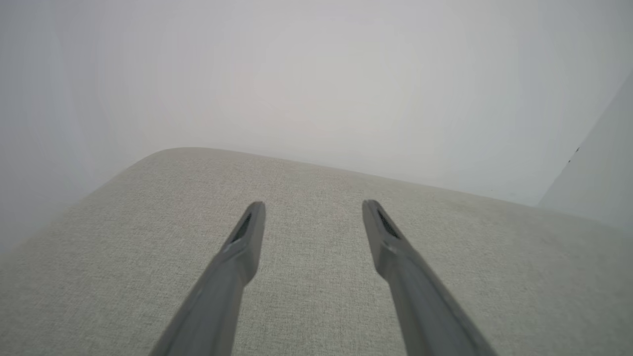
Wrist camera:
Find the real distance, not the image one, between the spot at pixel (x=471, y=109) and the spot at pixel (x=286, y=284). Answer in a sentence.
The estimated distance from the spot at pixel (x=286, y=284) to the spot at pixel (x=471, y=109) is 61.3 cm.

Say the depth of the spot at pixel (x=367, y=161). Answer in a sentence.
The distance from the camera to the spot at pixel (x=367, y=161) is 66.6 cm.

Does the spot at pixel (x=449, y=174) fall at a range of less than 200 cm from the camera? Reply YES or NO.
YES.

The spot at pixel (x=507, y=186) or the spot at pixel (x=162, y=69), which one's closer? Answer in a sentence.
For the spot at pixel (x=162, y=69) versus the spot at pixel (x=507, y=186), closer to the camera is the spot at pixel (x=162, y=69).

the spot at pixel (x=286, y=284) or the spot at pixel (x=471, y=109) nearer to camera
Answer in a sentence.
Depth-wise, of the spot at pixel (x=286, y=284) and the spot at pixel (x=471, y=109), the nearer is the spot at pixel (x=286, y=284).

What is the depth value of the spot at pixel (x=565, y=108)? Answer in a sentence.
The spot at pixel (x=565, y=108) appears at a camera distance of 59.7 cm.

